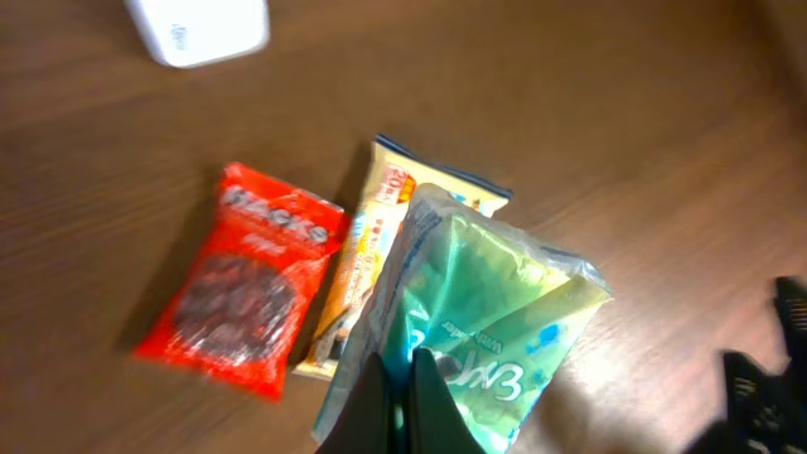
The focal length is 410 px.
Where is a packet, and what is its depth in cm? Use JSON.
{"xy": [231, 320], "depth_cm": 31.5}
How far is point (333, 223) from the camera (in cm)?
36.5
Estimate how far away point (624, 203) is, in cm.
50.4
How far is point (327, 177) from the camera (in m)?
0.39
